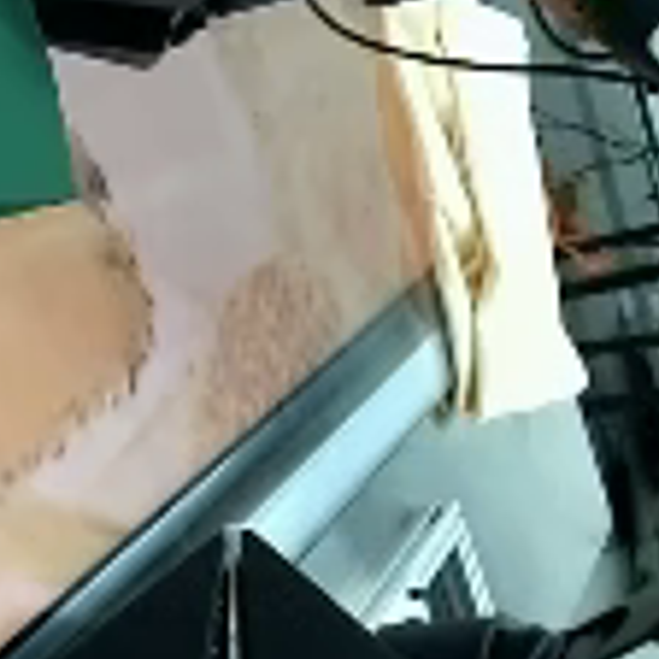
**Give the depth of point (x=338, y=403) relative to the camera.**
Around 84.3 centimeters.

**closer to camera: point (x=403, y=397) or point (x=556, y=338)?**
Point (x=403, y=397) is closest.

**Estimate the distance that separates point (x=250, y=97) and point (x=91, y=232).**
I get 19.6 centimeters.

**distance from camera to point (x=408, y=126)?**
Approximately 99.5 centimeters.

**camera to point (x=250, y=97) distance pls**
The depth is 81.9 centimeters.

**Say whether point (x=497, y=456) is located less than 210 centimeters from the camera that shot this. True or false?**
True.

